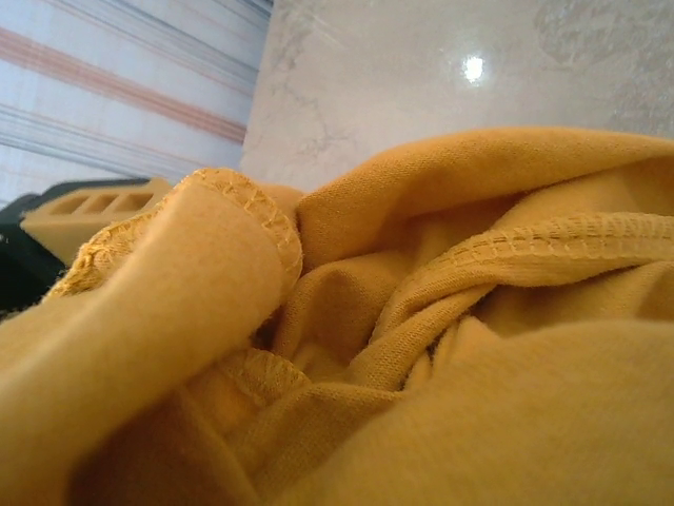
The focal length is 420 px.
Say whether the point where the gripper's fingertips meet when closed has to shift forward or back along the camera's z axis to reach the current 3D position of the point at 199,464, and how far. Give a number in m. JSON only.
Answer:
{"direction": "back", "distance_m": 0.033}

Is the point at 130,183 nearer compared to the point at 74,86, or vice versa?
the point at 130,183

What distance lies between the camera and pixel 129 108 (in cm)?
61.7

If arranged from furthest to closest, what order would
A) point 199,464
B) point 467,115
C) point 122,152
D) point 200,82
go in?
point 200,82 > point 122,152 > point 467,115 > point 199,464

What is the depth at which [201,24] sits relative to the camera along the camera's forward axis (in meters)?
0.66

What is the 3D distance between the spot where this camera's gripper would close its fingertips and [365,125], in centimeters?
43.8

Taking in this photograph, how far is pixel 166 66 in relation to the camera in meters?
0.64

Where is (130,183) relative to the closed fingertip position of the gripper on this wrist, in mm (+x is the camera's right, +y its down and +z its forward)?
(-68, -56, 42)

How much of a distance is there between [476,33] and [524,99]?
95 mm

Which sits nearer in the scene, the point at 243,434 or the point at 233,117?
the point at 243,434

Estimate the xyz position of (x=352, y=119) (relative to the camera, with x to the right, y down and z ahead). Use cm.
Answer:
(2.2, -16.1, 50.9)

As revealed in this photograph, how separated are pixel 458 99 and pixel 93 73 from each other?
502 millimetres

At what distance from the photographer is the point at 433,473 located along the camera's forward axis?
59 mm

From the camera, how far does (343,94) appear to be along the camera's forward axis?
526 mm

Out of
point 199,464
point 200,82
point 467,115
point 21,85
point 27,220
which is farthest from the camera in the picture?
point 200,82

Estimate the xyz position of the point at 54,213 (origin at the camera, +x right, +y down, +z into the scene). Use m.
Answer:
(-0.089, -0.012, 0.131)

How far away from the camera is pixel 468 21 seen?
0.41m

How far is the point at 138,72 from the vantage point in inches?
24.28

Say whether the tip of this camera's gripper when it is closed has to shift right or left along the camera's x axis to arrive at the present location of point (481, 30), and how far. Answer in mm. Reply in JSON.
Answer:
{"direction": "right", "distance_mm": 142}

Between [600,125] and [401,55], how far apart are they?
0.23 m

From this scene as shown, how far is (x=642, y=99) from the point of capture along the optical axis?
29.7 cm

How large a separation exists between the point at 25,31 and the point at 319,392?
661 millimetres

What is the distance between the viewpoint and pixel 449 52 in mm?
422

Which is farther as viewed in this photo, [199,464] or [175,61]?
[175,61]

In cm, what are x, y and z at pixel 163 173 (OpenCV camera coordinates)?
(-27.6, -12.4, 66.8)

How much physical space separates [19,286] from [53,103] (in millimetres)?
544
